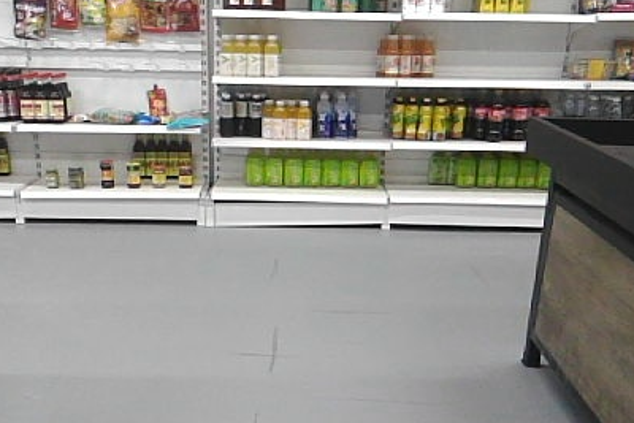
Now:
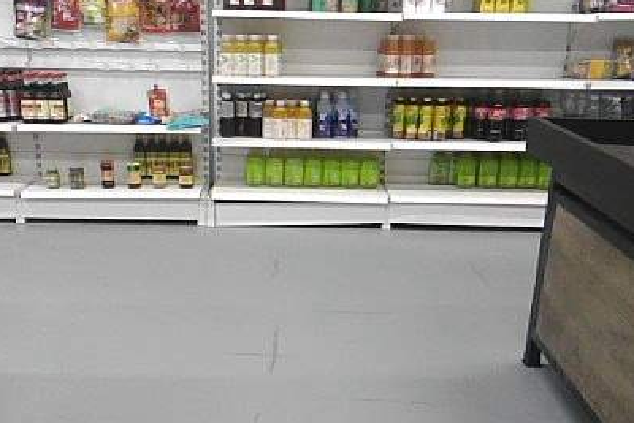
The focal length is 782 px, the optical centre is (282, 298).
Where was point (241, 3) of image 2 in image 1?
[241, 4]
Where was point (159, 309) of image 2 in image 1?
[158, 309]
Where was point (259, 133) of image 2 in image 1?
[258, 134]
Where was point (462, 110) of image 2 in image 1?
[461, 110]
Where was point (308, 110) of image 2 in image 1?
[307, 110]
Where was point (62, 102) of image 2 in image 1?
[62, 102]
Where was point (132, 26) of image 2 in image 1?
[131, 26]
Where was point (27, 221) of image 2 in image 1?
[27, 221]
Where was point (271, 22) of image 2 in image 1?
[271, 23]
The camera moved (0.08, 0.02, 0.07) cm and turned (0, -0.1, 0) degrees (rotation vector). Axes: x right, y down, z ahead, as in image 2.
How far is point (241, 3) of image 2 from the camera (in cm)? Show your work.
Same point in image 1: (241, 4)
Lens distortion: small
Corrected for the turn = (241, 4) rotated by (0, 0.1, 0) degrees = (242, 4)
Disparity in x = 242 − 241 = 1 px, too small to triangulate
Estimated depth ≈ 367.9 cm
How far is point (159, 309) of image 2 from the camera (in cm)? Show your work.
Same point in image 1: (158, 309)
Lens distortion: small
Corrected for the turn = (158, 309) rotated by (0, 0.1, 0) degrees = (159, 309)
Disparity in x = 159 − 159 = 0 px, too small to triangulate
Estimated depth ≈ 282.5 cm
